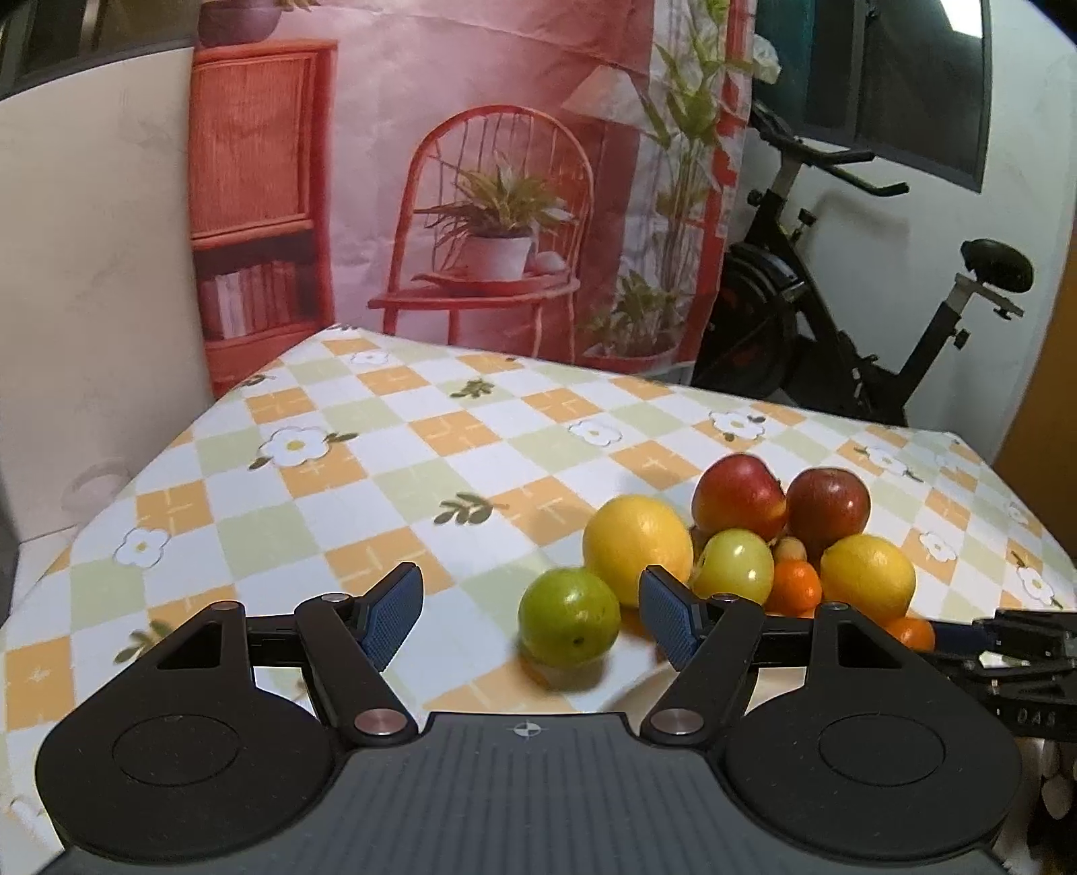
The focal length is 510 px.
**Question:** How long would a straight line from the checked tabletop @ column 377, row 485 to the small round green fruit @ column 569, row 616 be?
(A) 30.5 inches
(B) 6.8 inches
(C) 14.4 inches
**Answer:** B

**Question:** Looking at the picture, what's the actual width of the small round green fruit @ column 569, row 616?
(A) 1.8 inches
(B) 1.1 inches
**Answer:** A

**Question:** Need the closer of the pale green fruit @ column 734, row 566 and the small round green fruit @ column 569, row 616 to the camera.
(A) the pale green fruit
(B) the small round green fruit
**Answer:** B

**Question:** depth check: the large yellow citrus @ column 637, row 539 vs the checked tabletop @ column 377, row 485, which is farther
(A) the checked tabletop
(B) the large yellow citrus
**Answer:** A

